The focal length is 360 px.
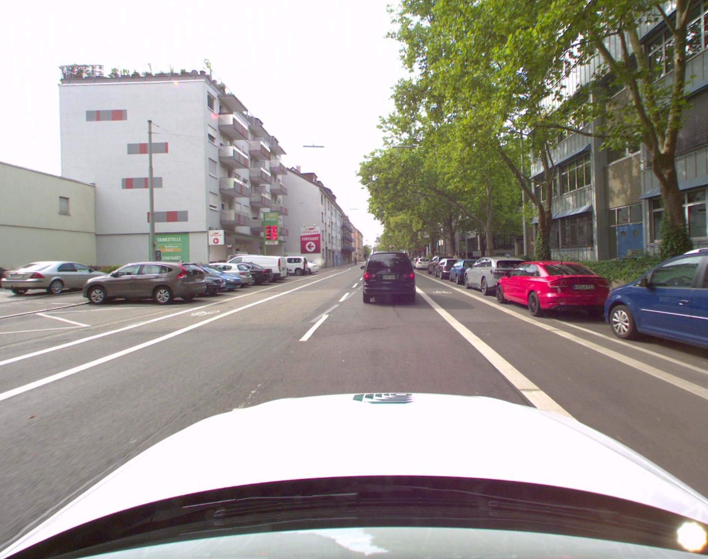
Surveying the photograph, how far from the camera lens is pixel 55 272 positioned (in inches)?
678

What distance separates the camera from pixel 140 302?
48.9 feet

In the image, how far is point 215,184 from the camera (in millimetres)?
31777

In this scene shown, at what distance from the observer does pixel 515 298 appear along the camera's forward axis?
411 inches

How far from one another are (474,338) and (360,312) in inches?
153

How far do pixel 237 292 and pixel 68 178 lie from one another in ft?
76.1

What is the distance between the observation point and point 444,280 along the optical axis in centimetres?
2312

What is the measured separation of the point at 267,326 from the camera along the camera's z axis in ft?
27.7

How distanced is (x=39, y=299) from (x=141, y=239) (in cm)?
1665

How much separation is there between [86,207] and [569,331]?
35197 millimetres

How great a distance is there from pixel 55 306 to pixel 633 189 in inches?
1054

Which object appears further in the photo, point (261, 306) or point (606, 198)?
point (606, 198)

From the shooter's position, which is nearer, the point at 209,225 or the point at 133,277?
the point at 133,277

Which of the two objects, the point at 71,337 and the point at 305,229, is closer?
the point at 71,337

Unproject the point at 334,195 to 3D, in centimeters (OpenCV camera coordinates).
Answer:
(-385, -1767, 7611)

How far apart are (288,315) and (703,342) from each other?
8378 millimetres

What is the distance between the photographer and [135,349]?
6932 mm

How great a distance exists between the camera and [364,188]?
31.2 m

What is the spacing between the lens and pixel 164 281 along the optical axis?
46.6 feet

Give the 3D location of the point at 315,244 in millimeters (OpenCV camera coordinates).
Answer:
(-5693, -5341, 55419)

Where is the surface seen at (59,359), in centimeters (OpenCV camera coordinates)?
(-488, 129, 649)

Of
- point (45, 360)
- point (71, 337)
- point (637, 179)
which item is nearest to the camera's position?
point (45, 360)

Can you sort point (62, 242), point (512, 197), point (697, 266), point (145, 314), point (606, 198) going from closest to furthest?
1. point (697, 266)
2. point (145, 314)
3. point (606, 198)
4. point (62, 242)
5. point (512, 197)
